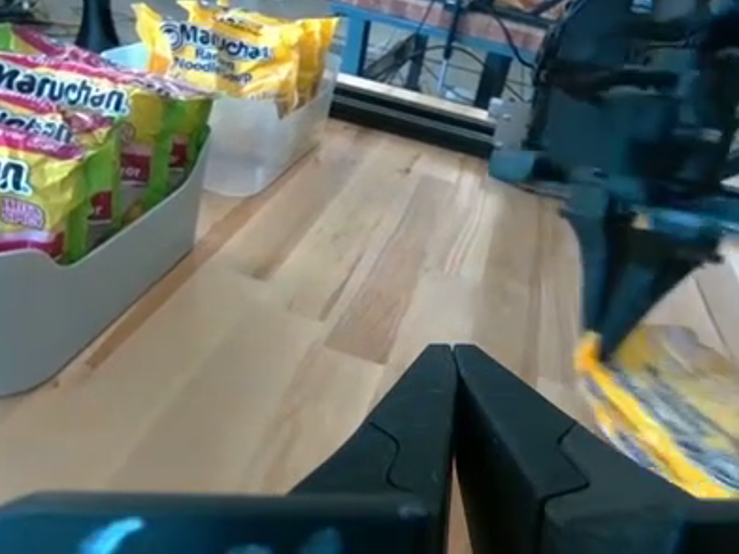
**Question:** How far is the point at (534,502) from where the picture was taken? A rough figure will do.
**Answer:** 6 centimetres

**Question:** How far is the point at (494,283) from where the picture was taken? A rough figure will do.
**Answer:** 44 centimetres

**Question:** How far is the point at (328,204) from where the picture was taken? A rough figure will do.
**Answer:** 50 centimetres

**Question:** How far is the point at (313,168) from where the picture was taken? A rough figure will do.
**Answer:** 56 centimetres

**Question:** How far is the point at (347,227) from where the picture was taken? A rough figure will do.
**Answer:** 48 centimetres

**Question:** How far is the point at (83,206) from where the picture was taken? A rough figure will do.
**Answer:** 27 centimetres

